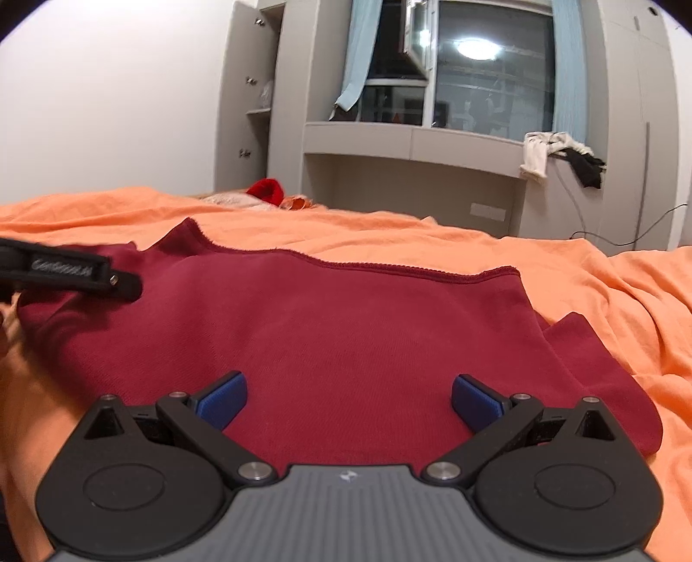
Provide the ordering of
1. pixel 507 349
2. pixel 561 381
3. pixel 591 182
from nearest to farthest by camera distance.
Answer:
1. pixel 561 381
2. pixel 507 349
3. pixel 591 182

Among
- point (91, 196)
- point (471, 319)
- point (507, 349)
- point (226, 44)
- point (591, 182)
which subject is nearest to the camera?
point (507, 349)

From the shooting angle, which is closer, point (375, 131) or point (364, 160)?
point (375, 131)

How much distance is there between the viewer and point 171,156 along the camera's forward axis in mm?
1554

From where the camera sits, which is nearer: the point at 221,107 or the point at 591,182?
the point at 591,182

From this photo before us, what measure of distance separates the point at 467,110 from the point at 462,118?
8.1 centimetres

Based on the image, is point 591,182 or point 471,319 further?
point 591,182

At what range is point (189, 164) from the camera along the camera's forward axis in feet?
5.543

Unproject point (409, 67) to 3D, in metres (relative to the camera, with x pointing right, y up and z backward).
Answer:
(0.466, 1.843, -1.969)

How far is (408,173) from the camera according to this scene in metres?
2.149

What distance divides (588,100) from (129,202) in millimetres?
2518

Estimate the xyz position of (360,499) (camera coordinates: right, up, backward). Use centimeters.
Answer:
(0.2, -3.6, -5.1)

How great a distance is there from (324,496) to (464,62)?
2892mm

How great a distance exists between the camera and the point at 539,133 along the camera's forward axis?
4.770ft

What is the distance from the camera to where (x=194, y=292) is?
0.222 metres

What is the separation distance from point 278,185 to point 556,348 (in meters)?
1.337

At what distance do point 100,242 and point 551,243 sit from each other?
822mm

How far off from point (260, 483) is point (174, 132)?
2.070 m

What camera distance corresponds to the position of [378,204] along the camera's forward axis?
7.596 ft

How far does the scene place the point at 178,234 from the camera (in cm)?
31.6

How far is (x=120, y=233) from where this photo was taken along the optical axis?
0.452 metres

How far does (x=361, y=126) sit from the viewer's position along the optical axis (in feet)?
5.559

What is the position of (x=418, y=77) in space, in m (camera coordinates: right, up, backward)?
(0.536, 1.762, -2.003)
